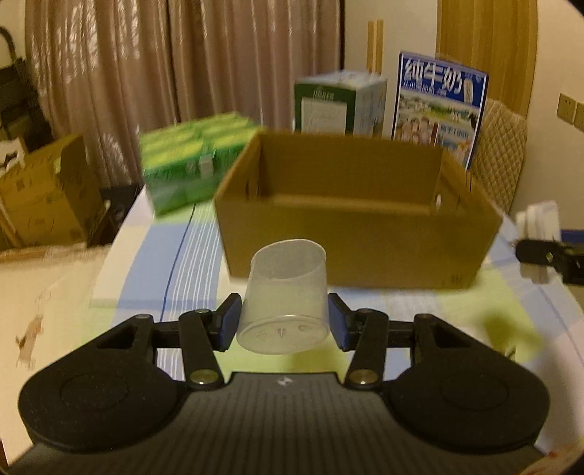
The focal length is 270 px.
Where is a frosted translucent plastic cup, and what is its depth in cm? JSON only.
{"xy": [284, 312], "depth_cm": 13.1}
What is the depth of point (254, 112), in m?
1.36
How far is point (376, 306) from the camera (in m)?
0.32
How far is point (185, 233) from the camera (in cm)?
43.5
